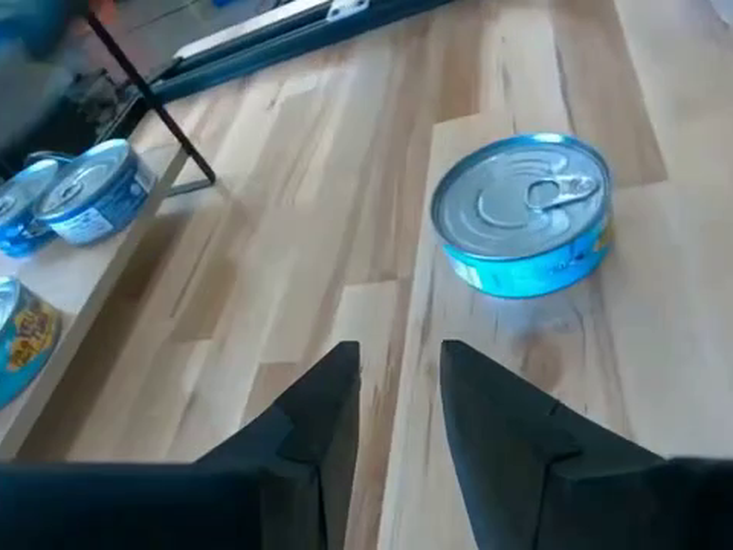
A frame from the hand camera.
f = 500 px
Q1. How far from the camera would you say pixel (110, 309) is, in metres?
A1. 0.382 metres

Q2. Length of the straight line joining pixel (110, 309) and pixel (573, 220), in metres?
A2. 0.338 metres

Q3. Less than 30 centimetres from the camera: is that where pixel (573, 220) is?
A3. yes

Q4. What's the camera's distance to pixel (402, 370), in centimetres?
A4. 24.2 centimetres

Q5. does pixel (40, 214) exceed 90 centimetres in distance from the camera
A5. no

